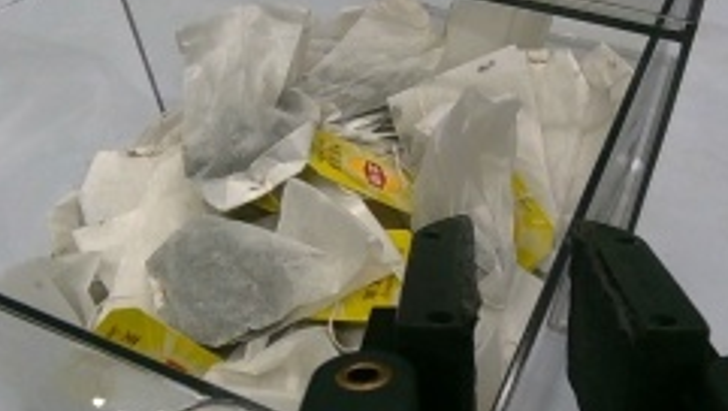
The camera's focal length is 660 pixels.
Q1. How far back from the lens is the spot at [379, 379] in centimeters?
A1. 6.9 cm

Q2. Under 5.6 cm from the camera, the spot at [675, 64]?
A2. no

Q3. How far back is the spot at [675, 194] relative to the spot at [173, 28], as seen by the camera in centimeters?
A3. 4.1 cm

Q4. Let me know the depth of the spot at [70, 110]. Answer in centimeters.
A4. 32.3 cm

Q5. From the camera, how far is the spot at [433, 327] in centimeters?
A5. 7.4 cm

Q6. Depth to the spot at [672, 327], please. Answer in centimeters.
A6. 6.8 cm

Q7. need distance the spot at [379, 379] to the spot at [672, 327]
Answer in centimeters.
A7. 3.3 cm

